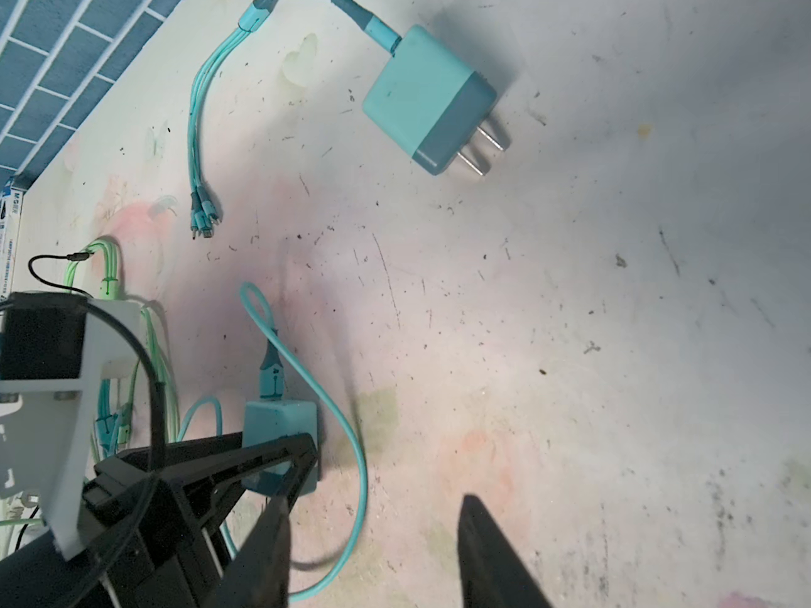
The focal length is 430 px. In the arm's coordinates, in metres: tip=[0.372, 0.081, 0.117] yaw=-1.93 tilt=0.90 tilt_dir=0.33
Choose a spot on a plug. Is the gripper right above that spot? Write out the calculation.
Plug: pixel (429, 99)
Spot straight below the gripper: (523, 444)
Offset right in the picture ≈ -0.017 m
Offset up in the picture ≈ 0.133 m
Picture right, in the arm's axes = (cos(yaw), sin(yaw)) = (cos(-1.93), sin(-1.93)) = (-0.352, -0.936)
Picture up, in the arm's axes = (-sin(yaw), cos(yaw)) = (0.936, -0.352)
Move = offset right · picture right + offset up · picture up = -0.017 · (-0.352, -0.936) + 0.133 · (0.936, -0.352) = (0.130, -0.031) m
Goal = tip + move = (0.372, 0.081) + (0.130, -0.031) = (0.502, 0.050) m
Distance to move = √(0.130² + (-0.031)²) = 0.134 m
Lined up (within 0.02 m)? 0.134 ≥ 0.02, so no
